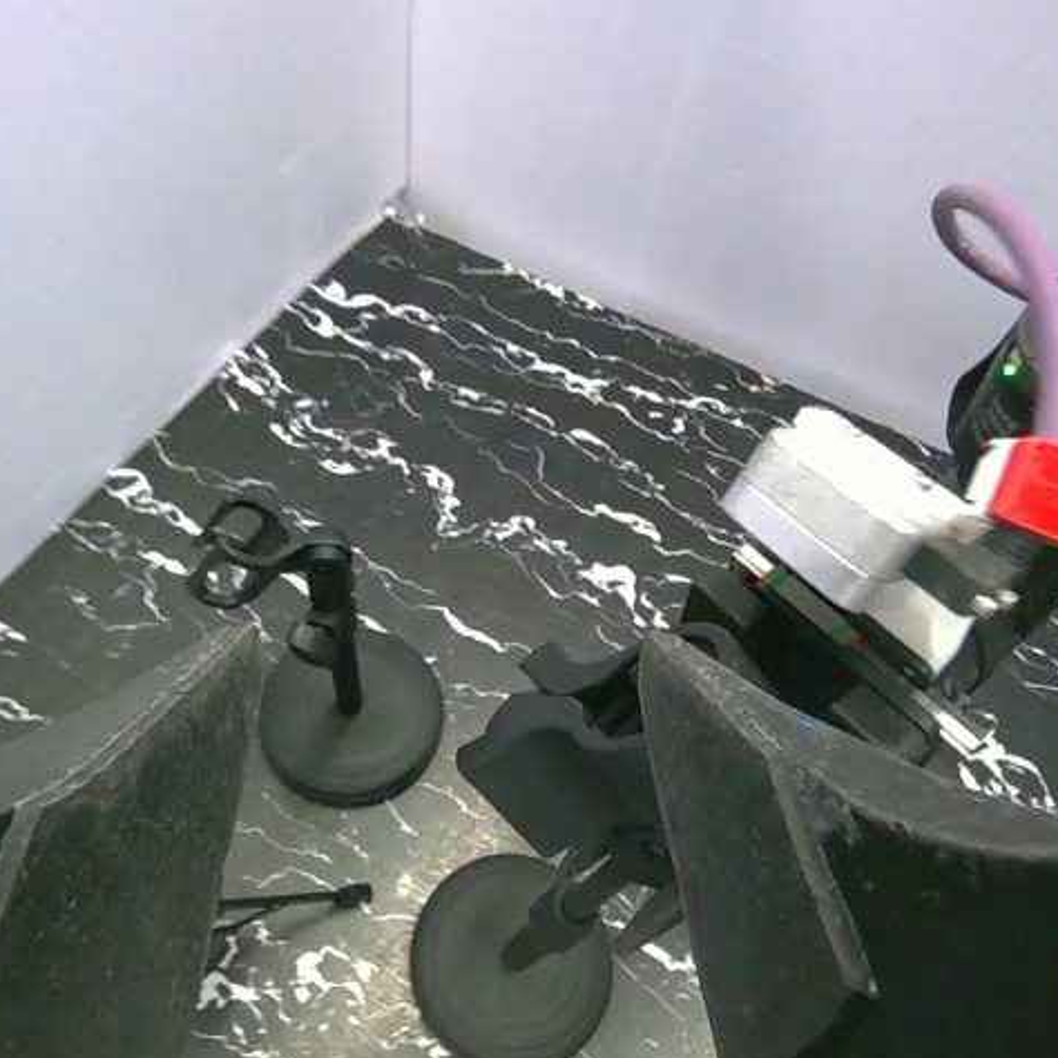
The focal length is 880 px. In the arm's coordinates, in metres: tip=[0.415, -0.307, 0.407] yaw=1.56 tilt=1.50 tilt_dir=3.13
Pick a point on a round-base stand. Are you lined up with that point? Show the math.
Round-base stand: at (507, 1021)
Going straight down, the gripper lands at: (405, 1001)
Gap right in the picture ≈ 0.054 m
Gap up in the picture ≈ -0.009 m
Picture right, in the arm's axes = (cos(yaw), sin(yaw)) = (cos(1.56), sin(1.56)) = (0.011, 1.000)
Picture up, in the arm's axes = (-sin(yaw), cos(yaw)) = (-1.000, 0.011)
Move = gap right × picture right + gap up × picture up = 0.054 × (0.011, 1.000) + (-0.009) × (-1.000, 0.011) = (0.010, 0.054) m
Goal = tip + move = (0.415, -0.307) + (0.010, 0.054) = (0.425, -0.253) m
Length of the move = √(0.010² + 0.054²) = 0.055 m
Lined up (within 0.02 m)? 0.055 ≥ 0.02, so no
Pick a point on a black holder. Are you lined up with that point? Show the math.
Black holder: at (353, 708)
Going straight down, the gripper lands at: (405, 1001)
Gap right in the picture ≈ -0.038 m
Gap up in the picture ≈ 0.154 m
Picture right, in the arm's axes = (cos(yaw), sin(yaw)) = (cos(1.56), sin(1.56)) = (0.011, 1.000)
Picture up, in the arm's axes = (-sin(yaw), cos(yaw)) = (-1.000, 0.011)
Move = gap right × picture right + gap up × picture up = -0.038 × (0.011, 1.000) + 0.154 × (-1.000, 0.011) = (-0.154, -0.036) m
Goal = tip + move = (0.415, -0.307) + (-0.154, -0.036) = (0.261, -0.343) m
Length of the move = √((-0.154)² + (-0.036)²) = 0.158 m
Lined up (within 0.02 m)? 0.158 ≥ 0.02, so no
